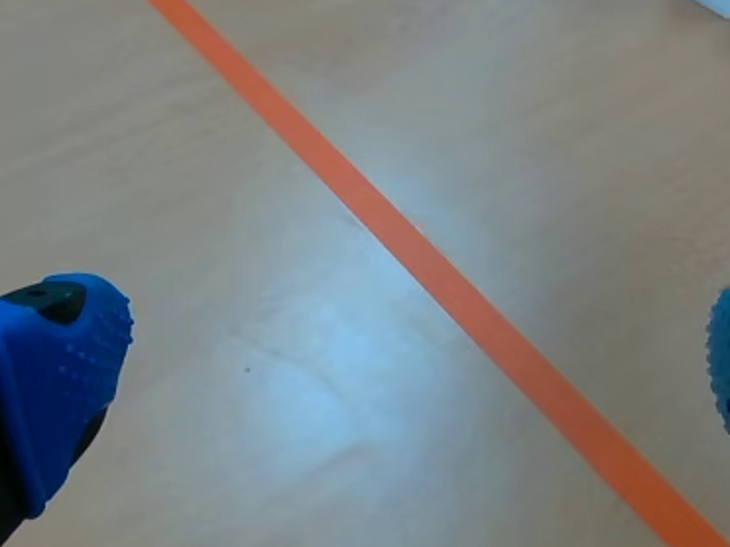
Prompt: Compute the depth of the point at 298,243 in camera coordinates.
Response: 0.377 meters

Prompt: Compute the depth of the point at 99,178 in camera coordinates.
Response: 0.398 meters

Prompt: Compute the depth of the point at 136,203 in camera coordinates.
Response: 0.389 meters

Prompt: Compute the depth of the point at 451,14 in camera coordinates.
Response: 0.478 meters

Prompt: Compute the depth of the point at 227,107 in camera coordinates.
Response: 0.429 meters

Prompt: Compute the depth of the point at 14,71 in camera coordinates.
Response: 0.443 meters

